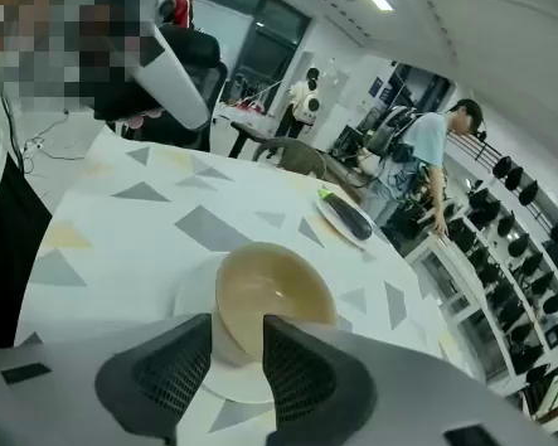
* **white saucer position in the image:** (197, 286)
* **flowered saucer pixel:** not in this picture
